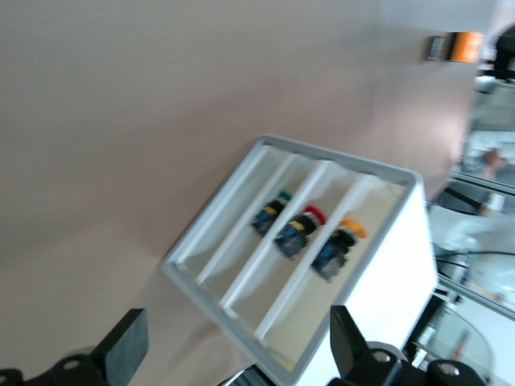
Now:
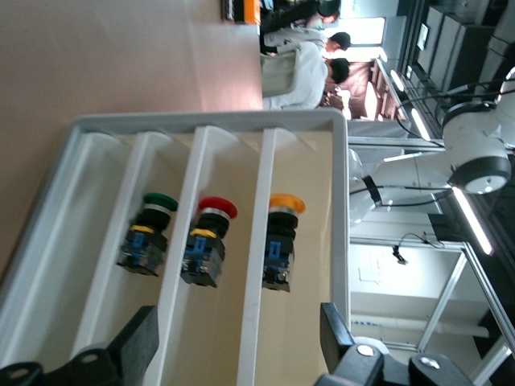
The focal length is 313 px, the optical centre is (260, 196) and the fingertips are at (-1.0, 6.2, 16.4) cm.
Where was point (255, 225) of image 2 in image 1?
[322, 231]
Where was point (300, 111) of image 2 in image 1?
[392, 168]
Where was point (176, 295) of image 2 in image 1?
[266, 253]
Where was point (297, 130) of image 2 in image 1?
[388, 181]
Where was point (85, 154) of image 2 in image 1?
[260, 157]
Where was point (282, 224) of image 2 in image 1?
[342, 239]
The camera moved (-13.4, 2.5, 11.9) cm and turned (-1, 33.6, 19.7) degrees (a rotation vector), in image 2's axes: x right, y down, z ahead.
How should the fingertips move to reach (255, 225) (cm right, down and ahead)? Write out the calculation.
Match in image 1: (322, 231)
Lens distortion: small
Corrected for the turn = (322, 231) rotated by (1, -33.6, -19.7) degrees = (143, 236)
Disparity in x = 143 - 255 = -112 px
Pixels from centre = 143 - 260 = -117 px
Depth = (focal length * move right - pixels from centre * move ahead) / disparity = (313 * (-13.4) - (-117) * 11.9) / (-112) = (-4194.2 - (-1392.3)) / (-112) = -2801.9 / (-112) = 25.0 cm
Right of the camera = (x - centre x) * depth / focal length = (255 - 260) * 25.0 / 313 = -0.4 cm
Down from the camera = (y - centre y) * depth / focal length = (225 - 196) * 25.0 / 313 = 2.3 cm
From the fingertips = (right, down, depth) - fingertips = (-0.4, 2.3, 25.0) - (-1.0, 6.2, 16.4) = (0.6, -3.9, 8.6) cm
Would closing now pinch that exact spot? no
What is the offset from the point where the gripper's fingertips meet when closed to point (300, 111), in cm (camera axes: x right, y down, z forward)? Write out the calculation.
Match in image 1: (392, 168)
Lens distortion: small
Corrected for the turn = (392, 168) rotated by (1, -33.6, -19.7) degrees = (187, 154)
Disparity in x = 187 - 300 = -113 px
Pixels from centre = 187 - 260 = -73 px
Depth = (focal length * move right - pixels from centre * move ahead) / disparity = (313 * (-13.4) - (-73) * 11.9) / (-113) = (-4194.2 - (-868.7)) / (-113) = -3325.5 / (-113) = 29.4 cm
Right of the camera = (x - centre x) * depth / focal length = (300 - 260) * 29.4 / 313 = 3.8 cm
Down from the camera = (y - centre y) * depth / focal length = (111 - 196) * 29.4 / 313 = -8.0 cm
From the fingertips = (right, down, depth) - fingertips = (3.8, -8.0, 29.4) - (-1.0, 6.2, 16.4) = (4.8, -14.2, 13.0) cm
Would closing now pinch that exact spot? no
